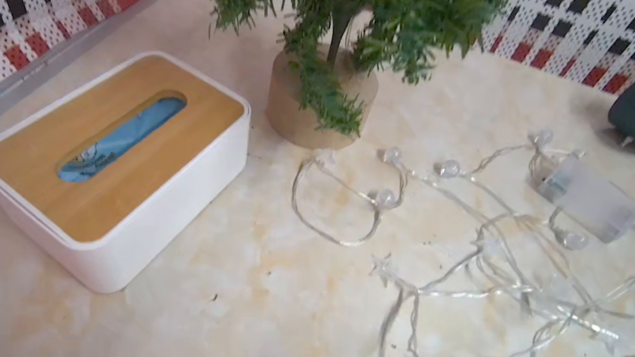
Question: If air were blown at the wooden lid from the photo's middle outward, which way would the wooden lid be pushed, left or right?
Answer: Left

Question: Which way should the camera pan to push the wooden lid further from the centre of the view, right or left?
Answer: Right

